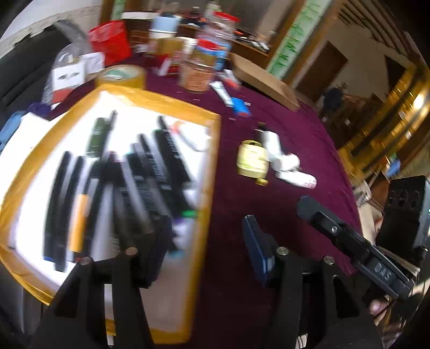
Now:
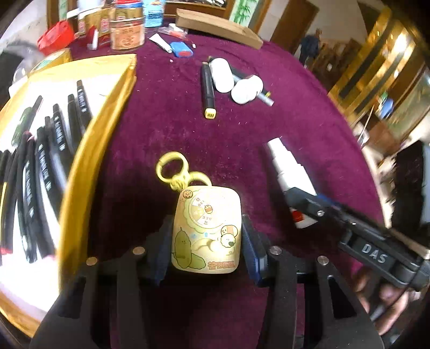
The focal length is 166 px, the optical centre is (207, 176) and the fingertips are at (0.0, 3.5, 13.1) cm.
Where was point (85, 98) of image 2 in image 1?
[174, 142]
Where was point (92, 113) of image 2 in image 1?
[185, 163]
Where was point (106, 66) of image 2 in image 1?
[189, 114]
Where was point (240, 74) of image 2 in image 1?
[283, 150]
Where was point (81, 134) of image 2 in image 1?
[181, 182]
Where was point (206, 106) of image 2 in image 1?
[260, 177]
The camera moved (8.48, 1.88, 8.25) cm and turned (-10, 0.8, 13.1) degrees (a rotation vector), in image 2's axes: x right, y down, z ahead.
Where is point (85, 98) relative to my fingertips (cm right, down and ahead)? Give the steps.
Match in image 1: (174, 142)
Lens distortion: too large to triangulate
Depth by eye ~ 14.3 cm
Right of the camera ~ -14.9 cm
Down from the camera ~ -9.5 cm
From the fingertips = (right, down, depth) - fingertips = (-14.9, -9.5, 14.3) - (0.0, 3.5, 13.1) = (-14.9, -13.0, 1.2) cm
Between the fingers? no
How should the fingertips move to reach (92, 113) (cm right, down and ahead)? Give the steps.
Match in image 1: (185, 163)
Lens distortion: too large to triangulate
Depth by eye ~ 13.7 cm
Right of the camera ~ -12.4 cm
Down from the camera ~ -6.8 cm
From the fingertips = (right, down, depth) - fingertips = (-12.4, -6.8, 13.7) - (0.0, 3.5, 13.1) = (-12.4, -10.3, 0.6) cm
Between the fingers? no
